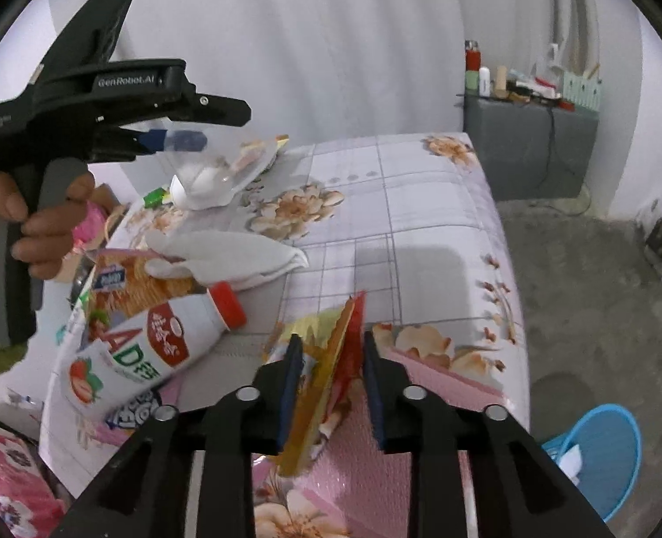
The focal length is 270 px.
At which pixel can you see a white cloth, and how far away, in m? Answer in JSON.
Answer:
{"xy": [237, 255], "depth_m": 0.286}

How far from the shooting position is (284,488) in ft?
0.470

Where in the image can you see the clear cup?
(210, 171)

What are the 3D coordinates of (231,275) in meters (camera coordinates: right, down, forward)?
(-0.103, 0.006, 0.270)

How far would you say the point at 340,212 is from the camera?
1.034 ft

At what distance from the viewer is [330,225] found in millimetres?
305

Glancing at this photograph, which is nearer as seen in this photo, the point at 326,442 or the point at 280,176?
the point at 326,442

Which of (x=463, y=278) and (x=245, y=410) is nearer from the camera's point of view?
(x=245, y=410)

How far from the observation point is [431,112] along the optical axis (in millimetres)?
813

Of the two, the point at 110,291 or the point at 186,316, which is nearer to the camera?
the point at 186,316

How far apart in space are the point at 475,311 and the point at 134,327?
0.962 ft

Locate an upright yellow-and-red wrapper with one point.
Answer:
(338, 366)

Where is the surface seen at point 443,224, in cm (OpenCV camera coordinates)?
(11.6, -4.7, 26.2)

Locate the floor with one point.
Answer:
(590, 286)

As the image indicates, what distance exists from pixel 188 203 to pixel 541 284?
0.928 m

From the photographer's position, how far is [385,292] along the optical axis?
0.753ft

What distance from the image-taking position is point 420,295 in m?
0.218

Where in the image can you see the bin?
(599, 454)

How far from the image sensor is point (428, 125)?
85.2cm

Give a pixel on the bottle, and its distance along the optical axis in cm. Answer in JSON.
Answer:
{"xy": [157, 344], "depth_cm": 19.4}

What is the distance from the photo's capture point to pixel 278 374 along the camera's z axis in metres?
0.090

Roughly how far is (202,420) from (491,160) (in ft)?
3.368

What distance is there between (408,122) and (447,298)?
2.880 feet
